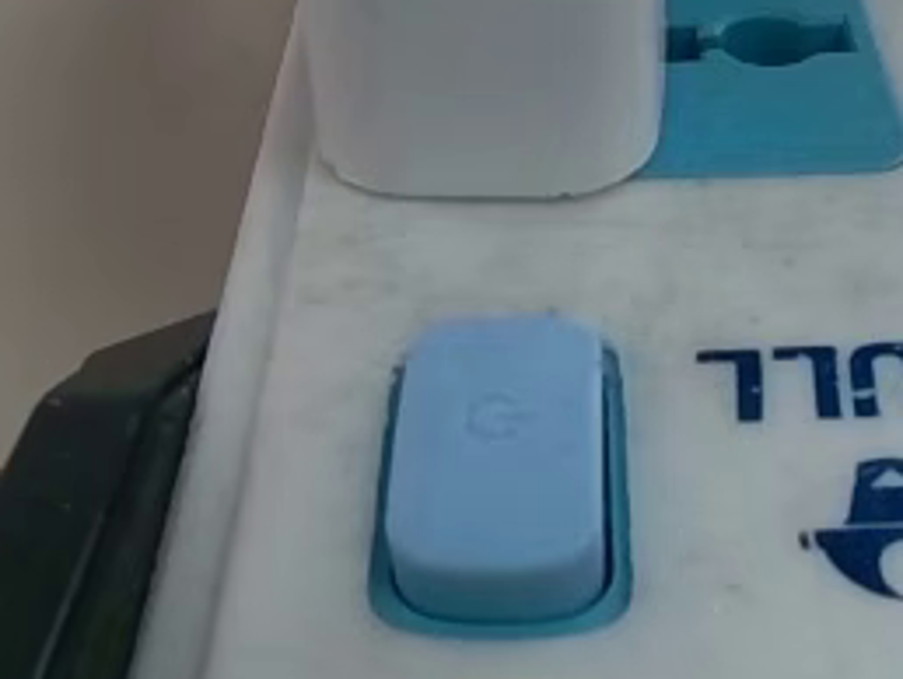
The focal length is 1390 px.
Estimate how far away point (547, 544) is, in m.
0.06
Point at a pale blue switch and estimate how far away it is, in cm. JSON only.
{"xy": [498, 526], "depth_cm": 6.5}
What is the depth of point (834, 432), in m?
0.07
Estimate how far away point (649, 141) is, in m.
0.09
